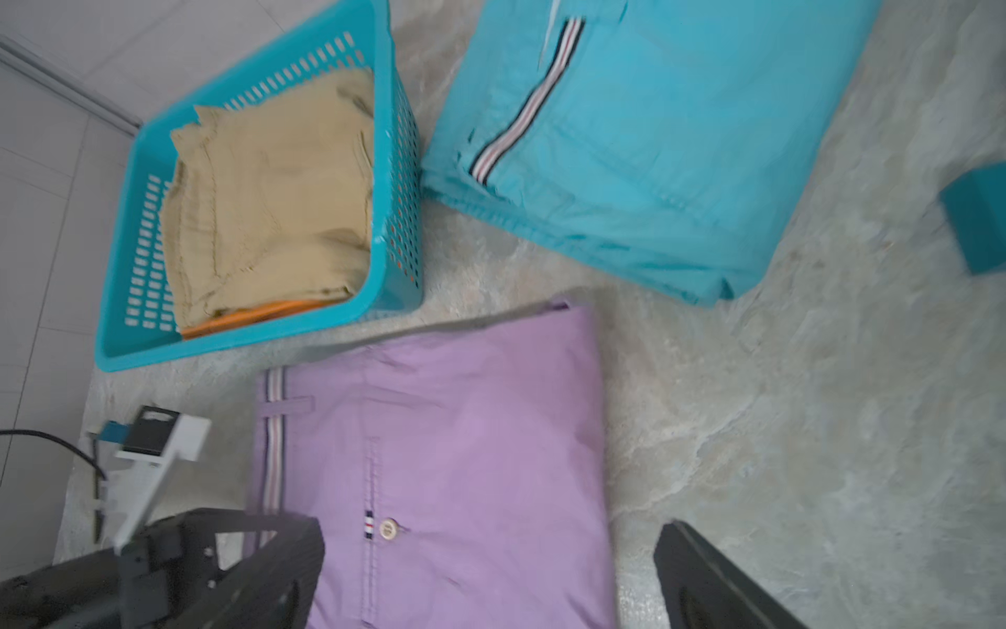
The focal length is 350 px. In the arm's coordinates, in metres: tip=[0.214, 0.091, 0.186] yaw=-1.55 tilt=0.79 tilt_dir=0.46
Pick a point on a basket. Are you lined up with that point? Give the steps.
Basket: at (343, 38)
Where the gripper would land if lowered straight down: (587, 458)
Error right in the image ~ -0.182 m
Error up in the image ~ 0.327 m
Image right, in the arm's axes = (cos(yaw), sin(yaw)) = (cos(-1.55), sin(-1.55)) = (0.021, -1.000)
Image up, in the arm's axes = (-sin(yaw), cos(yaw)) = (1.000, 0.021)
Move = error right * image right + error up * image up = -0.182 * (0.021, -1.000) + 0.327 * (1.000, 0.021) = (0.323, 0.189) m
Goal = tip + move = (0.214, 0.091) + (0.323, 0.189) = (0.537, 0.280) m
Distance to move = sqrt(0.323**2 + 0.189**2) = 0.374 m
Lined up (within 0.02 m)? 0.374 >= 0.02, so no
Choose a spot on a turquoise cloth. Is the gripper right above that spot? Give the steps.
Turquoise cloth: at (655, 173)
Where the gripper would land if lowered straight down: (587, 458)
Error right in the image ~ 0.057 m
Error up in the image ~ 0.171 m
Image right, in the arm's axes = (cos(yaw), sin(yaw)) = (cos(-1.55), sin(-1.55)) = (0.021, -1.000)
Image up, in the arm's axes = (-sin(yaw), cos(yaw)) = (1.000, 0.021)
Move = error right * image right + error up * image up = 0.057 * (0.021, -1.000) + 0.171 * (1.000, 0.021) = (0.172, -0.053) m
Goal = tip + move = (0.214, 0.091) + (0.172, -0.053) = (0.386, 0.038) m
Distance to move = sqrt(0.172**2 + (-0.053)**2) = 0.180 m
Lined up (within 0.02 m)? 0.180 >= 0.02, so no
